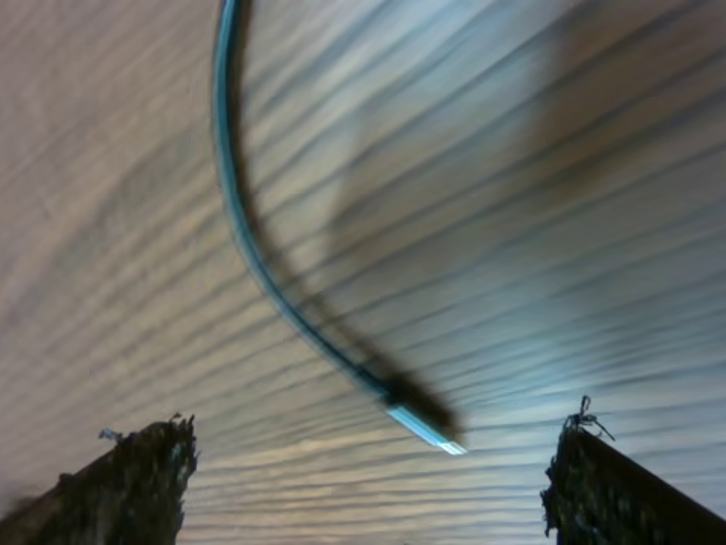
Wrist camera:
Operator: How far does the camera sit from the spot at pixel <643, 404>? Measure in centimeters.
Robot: It's roughly 13.9 centimeters from the lens.
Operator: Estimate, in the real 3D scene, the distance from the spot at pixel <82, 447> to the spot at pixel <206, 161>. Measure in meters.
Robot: Roughly 0.184 meters in a straight line.
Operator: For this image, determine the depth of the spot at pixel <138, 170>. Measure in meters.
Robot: 0.160 meters or so.
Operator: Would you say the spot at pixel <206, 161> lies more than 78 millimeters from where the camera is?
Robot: yes
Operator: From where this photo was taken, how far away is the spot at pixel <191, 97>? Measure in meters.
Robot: That's 0.142 meters.
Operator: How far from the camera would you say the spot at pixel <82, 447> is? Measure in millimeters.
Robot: It's roughly 250 millimeters from the lens.
